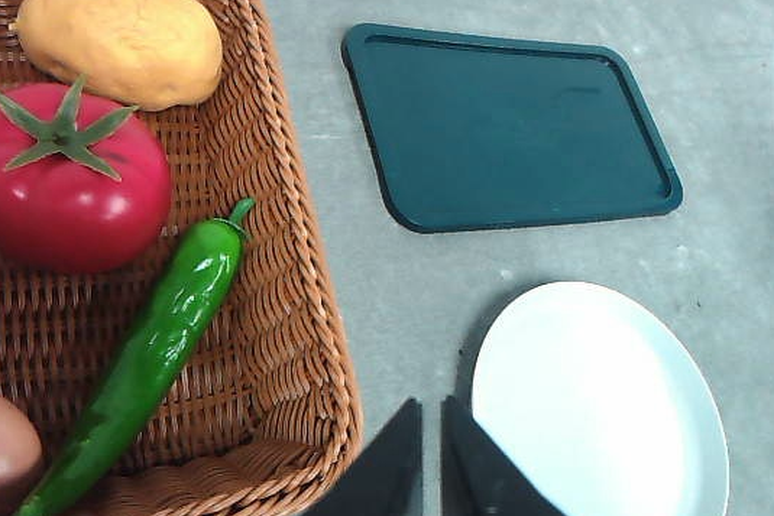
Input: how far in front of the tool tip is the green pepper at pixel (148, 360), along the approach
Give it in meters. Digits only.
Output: 0.145
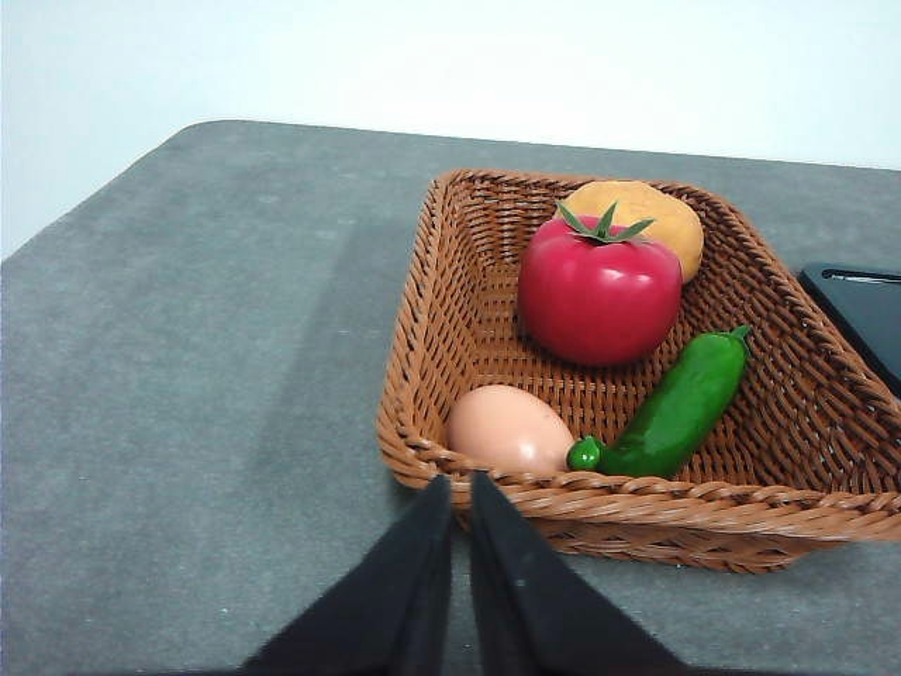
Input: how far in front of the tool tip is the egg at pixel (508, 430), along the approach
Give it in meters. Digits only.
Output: 0.108
